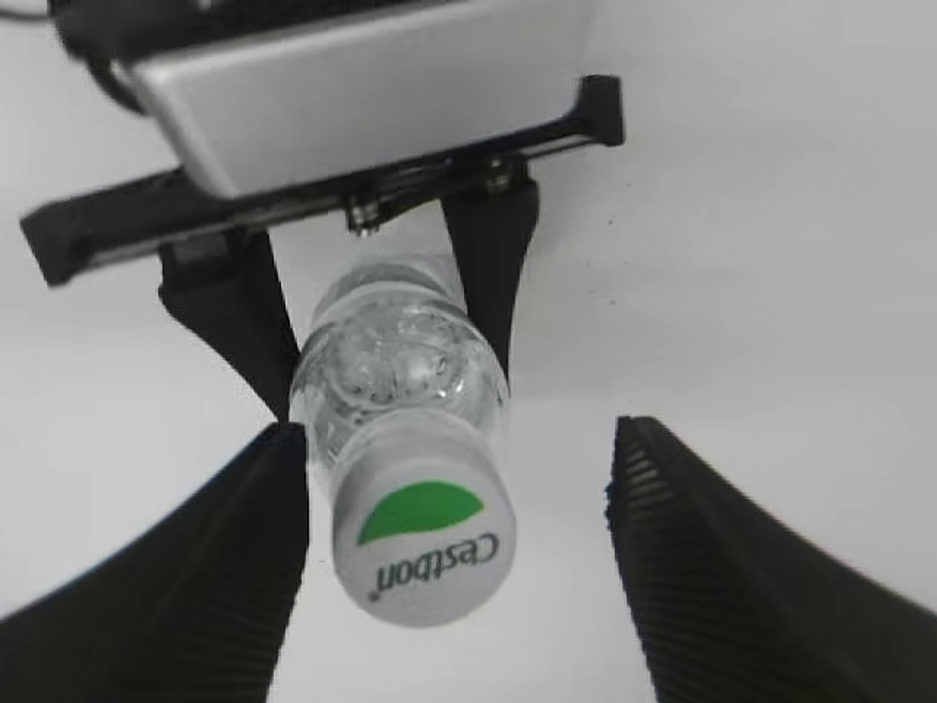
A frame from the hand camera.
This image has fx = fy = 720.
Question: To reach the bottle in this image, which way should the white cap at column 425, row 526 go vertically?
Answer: Up.

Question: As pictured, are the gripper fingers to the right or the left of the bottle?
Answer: Right.

